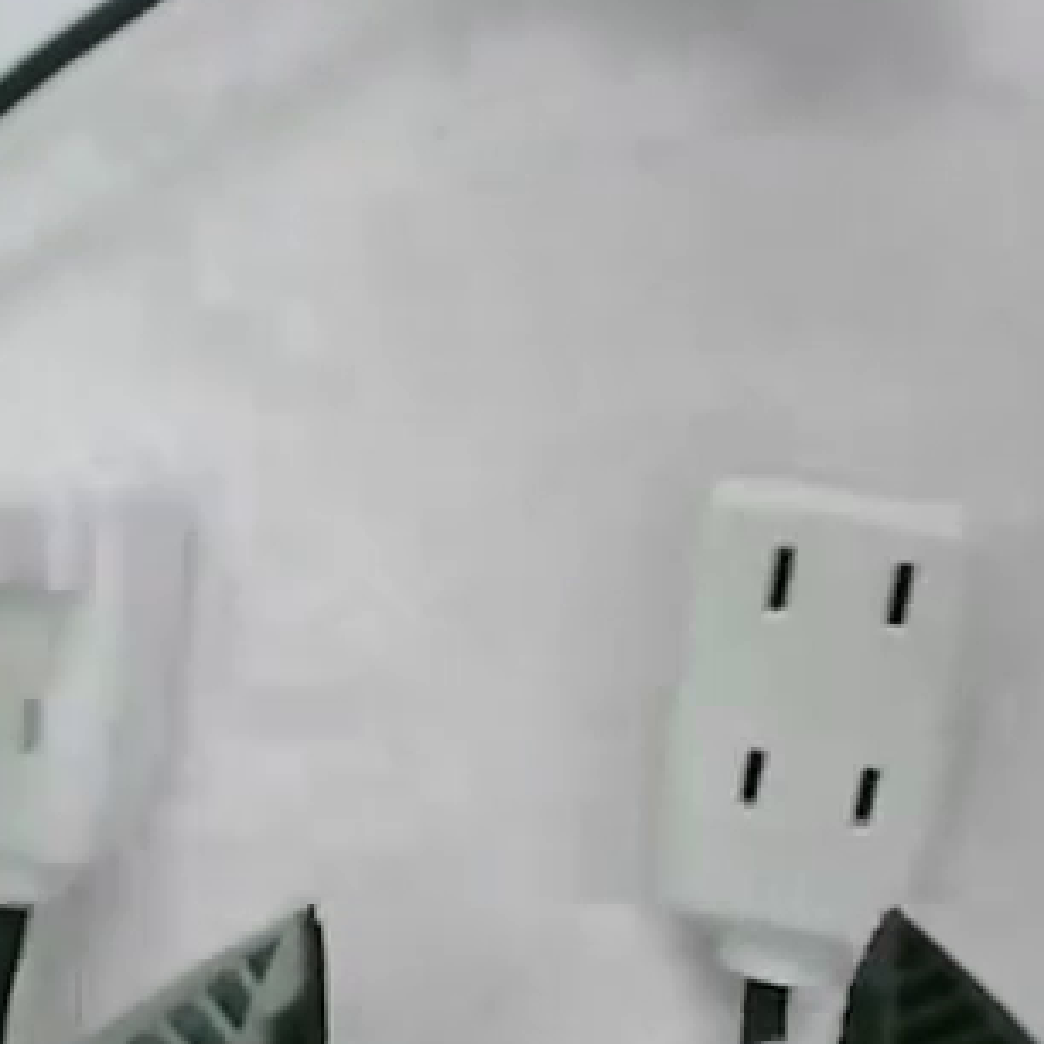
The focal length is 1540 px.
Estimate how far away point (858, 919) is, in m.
0.19
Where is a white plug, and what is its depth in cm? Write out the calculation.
Pixel: (813, 704)
Endpoints: (774, 980), (846, 497)
Span in pixels = √((846 - 774)² + (980 - 497)²) = 488 px
True span ≈ 5.9 cm
Distance from the camera = focal length × true span / span in pixels = 1540 × 5.9 / 488 = 18.6 cm
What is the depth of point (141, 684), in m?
0.20
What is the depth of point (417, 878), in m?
0.20
